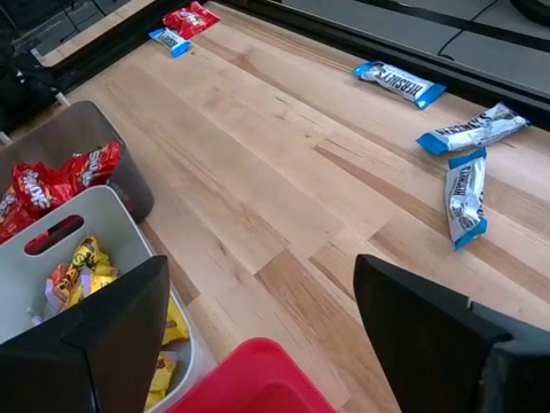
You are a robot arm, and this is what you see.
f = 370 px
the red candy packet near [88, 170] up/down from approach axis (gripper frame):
Down: 40 millimeters.
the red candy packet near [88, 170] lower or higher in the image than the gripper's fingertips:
Higher.
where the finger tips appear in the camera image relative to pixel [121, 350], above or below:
Above.
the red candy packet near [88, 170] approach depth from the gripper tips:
261 millimeters.
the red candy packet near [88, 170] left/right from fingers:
Left: 154 millimeters.
